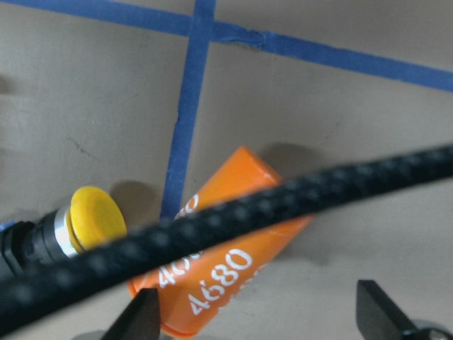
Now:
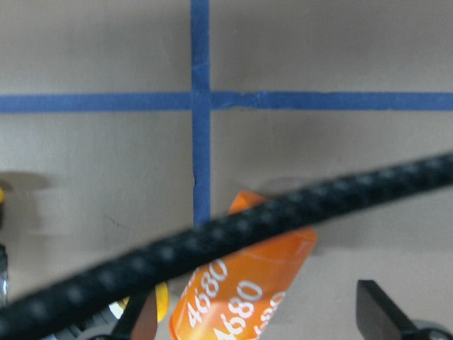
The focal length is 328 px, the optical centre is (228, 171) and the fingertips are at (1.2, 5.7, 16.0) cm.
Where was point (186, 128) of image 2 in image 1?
[179, 56]
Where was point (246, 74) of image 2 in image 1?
[256, 10]
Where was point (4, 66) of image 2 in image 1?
out of view
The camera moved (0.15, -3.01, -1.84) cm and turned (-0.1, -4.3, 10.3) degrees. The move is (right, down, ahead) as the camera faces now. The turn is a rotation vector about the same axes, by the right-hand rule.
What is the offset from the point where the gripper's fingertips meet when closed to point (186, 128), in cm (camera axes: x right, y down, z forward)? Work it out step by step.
In image 1: (179, 56)
Lens distortion: small
With the camera's turn undone = (179, 56) rotated by (0.1, 4.3, -10.3) degrees = (184, 65)
Disparity in y = 65 − 128 = -63 px
Pixels from centre = 65 − 171 = -106 px
Depth = (focal length × move down − pixels from centre × move ahead) ÷ disparity = (328 × (-3.01) − (-106) × (-1.84)) ÷ (-63) = (-987.28 − 195.04) ÷ (-63) = -1182.32 ÷ (-63) = 18.8 cm
Right of the camera = (x − centre x) × depth ÷ focal length = (186 − 228) × 18.8 ÷ 328 = -2.4 cm
Down from the camera = (y − centre y) × depth ÷ focal length = (128 − 171) × 18.8 ÷ 328 = -2.5 cm
Offset = (right, down, depth) − fingertips = (-2.4, -2.5, 18.8) − (1.2, 5.7, 16.0) = (-3.6, -8.2, 2.8) cm
Is that point where the fingertips would close? no
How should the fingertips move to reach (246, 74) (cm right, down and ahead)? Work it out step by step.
In image 1: (256, 10)
Lens distortion: small
With the camera's turn undone = (256, 10) rotated by (0.1, 4.3, -10.3) degrees = (251, 4)
Disparity in y = 4 − 74 = -70 px
Pixels from centre = 4 − 171 = -167 px
Depth = (focal length × move down − pixels from centre × move ahead) ÷ disparity = (328 × (-3.01) − (-167) × (-1.84)) ÷ (-70) = (-987.28 − 307.28) ÷ (-70) = -1294.56 ÷ (-70) = 18.5 cm
Right of the camera = (x − centre x) × depth ÷ focal length = (246 − 228) × 18.5 ÷ 328 = 1.0 cm
Down from the camera = (y − centre y) × depth ÷ focal length = (74 − 171) × 18.5 ÷ 328 = -5.5 cm
Offset = (right, down, depth) − fingertips = (1.0, -5.5, 18.5) − (1.2, 5.7, 16.0) = (-0.2, -11.2, 2.5) cm
Is that point where the fingertips would close? no
